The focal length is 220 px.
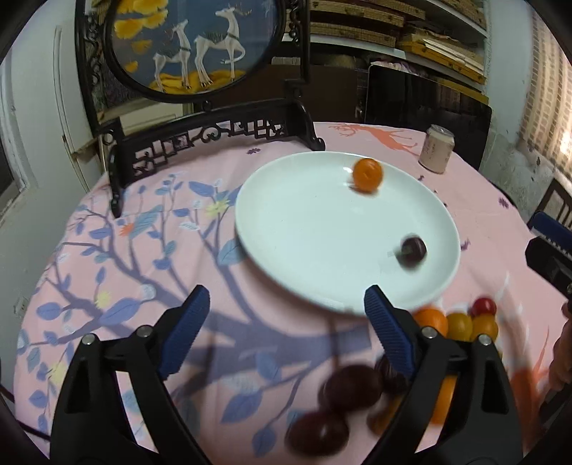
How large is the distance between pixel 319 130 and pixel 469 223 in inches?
15.12

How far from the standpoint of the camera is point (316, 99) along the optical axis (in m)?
0.964

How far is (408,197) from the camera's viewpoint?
0.902 ft

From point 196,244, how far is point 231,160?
19.5cm

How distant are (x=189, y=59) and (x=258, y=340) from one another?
0.383 metres

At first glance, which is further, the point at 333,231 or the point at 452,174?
the point at 452,174

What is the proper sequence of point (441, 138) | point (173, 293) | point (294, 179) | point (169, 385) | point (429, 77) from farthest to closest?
point (429, 77)
point (441, 138)
point (294, 179)
point (173, 293)
point (169, 385)

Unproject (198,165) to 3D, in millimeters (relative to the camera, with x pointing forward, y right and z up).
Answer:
(353, -153, 107)

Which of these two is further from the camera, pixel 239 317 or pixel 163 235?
pixel 163 235

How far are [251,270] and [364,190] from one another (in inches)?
7.61

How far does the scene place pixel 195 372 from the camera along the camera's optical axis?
13.1 centimetres

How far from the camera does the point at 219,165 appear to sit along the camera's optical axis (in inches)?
13.92

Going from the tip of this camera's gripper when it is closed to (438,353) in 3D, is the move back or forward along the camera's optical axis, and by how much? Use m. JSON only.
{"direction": "back", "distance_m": 0.077}

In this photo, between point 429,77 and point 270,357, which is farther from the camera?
point 429,77

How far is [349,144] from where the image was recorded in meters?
0.433

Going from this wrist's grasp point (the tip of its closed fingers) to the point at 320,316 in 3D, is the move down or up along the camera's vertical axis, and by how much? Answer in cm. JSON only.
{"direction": "down", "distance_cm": 4.0}

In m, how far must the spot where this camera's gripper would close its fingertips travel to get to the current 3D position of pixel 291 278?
0.057

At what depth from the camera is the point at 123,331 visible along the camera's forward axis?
0.481 feet

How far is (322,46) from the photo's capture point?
0.845 metres

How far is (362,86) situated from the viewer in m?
0.912

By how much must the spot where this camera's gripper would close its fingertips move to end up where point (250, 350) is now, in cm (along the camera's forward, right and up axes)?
(1.8, -2.7, -6.0)

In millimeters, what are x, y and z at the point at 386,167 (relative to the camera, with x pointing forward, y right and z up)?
(301, 153, 91)

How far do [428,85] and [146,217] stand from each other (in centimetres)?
133.2

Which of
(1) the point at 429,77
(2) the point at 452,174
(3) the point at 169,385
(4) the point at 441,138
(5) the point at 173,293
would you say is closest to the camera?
(3) the point at 169,385

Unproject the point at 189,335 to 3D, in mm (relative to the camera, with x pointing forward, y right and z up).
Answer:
(84, -44, -49)

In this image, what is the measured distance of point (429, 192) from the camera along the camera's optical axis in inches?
10.03

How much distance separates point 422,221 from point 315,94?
0.957 meters
